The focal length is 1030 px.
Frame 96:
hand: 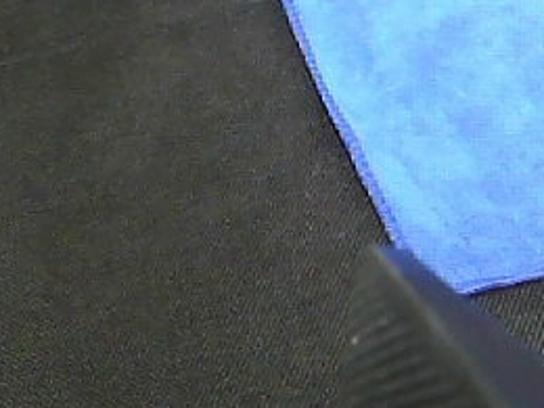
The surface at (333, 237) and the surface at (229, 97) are 7.7 cm apart.
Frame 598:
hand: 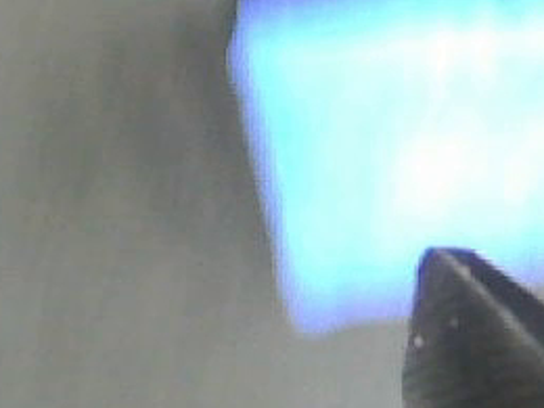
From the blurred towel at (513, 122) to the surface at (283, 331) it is 11.5 cm.
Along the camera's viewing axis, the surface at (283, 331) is 39.0 cm out.
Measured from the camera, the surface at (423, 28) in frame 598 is 39.1 cm away.
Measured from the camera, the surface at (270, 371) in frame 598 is 39.1 cm away.
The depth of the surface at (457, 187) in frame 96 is 41.0 cm.
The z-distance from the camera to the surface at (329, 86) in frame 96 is 43.4 cm.
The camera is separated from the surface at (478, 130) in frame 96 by 42.3 cm.
